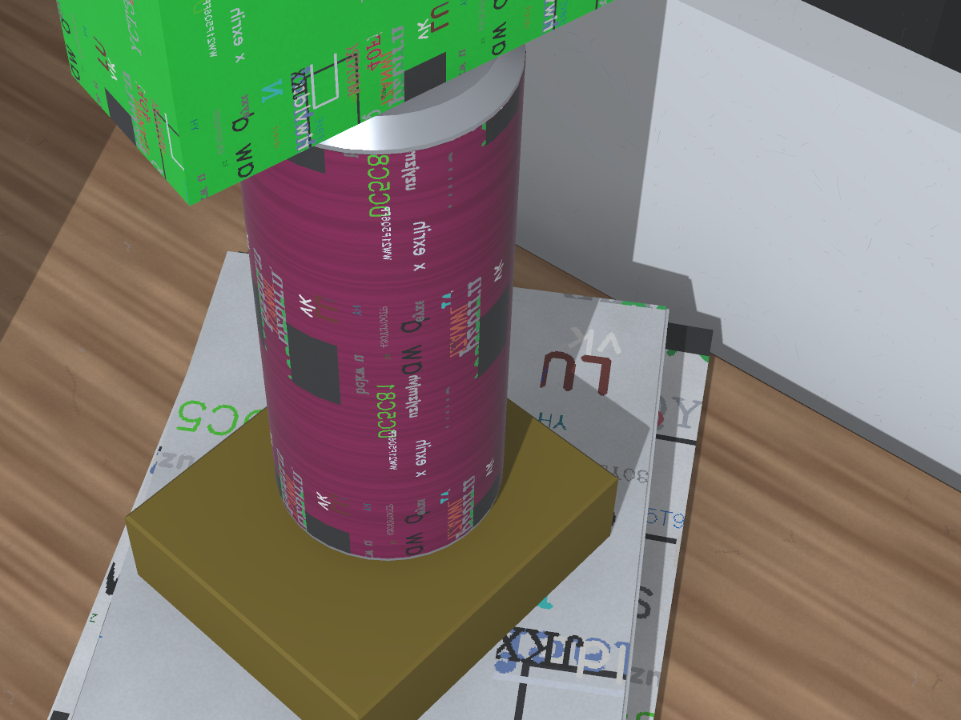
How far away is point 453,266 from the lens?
0.32 meters

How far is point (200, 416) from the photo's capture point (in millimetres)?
448

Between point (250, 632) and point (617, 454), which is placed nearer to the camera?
point (250, 632)

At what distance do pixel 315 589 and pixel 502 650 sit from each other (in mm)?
50

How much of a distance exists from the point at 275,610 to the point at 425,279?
0.10 meters

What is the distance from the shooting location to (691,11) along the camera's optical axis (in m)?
0.45

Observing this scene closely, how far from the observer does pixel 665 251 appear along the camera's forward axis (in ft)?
1.69

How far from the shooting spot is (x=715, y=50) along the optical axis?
45.1cm

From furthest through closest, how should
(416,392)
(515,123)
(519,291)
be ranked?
(519,291), (416,392), (515,123)

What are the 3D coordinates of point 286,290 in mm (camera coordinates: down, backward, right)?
(-13, -325, -37)

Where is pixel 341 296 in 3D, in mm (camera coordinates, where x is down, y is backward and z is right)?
(-12, -318, -26)

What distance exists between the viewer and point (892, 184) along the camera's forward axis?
0.44 m

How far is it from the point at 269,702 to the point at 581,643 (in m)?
0.07

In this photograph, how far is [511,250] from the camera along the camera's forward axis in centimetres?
33.5

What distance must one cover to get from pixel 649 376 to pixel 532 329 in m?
0.04

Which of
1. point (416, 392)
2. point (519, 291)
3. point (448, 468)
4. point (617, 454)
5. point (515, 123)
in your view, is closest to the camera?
point (515, 123)

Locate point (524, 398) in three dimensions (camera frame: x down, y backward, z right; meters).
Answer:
(0.010, -0.454, 0.012)

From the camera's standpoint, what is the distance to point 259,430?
413mm

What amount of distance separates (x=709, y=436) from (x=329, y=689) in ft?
0.54

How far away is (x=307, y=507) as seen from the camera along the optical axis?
38.1cm

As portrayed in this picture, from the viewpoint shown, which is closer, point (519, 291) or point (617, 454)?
point (617, 454)

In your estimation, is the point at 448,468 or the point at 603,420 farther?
the point at 603,420

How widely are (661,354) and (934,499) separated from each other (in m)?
0.09
